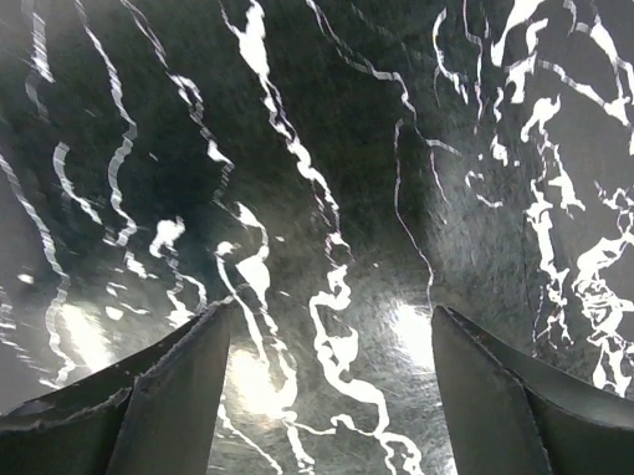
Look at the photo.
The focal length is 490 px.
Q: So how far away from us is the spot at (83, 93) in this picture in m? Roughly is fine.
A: about 0.24 m
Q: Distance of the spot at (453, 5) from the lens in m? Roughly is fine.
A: about 0.22 m
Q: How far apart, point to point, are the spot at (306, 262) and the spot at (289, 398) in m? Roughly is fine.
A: about 0.08 m
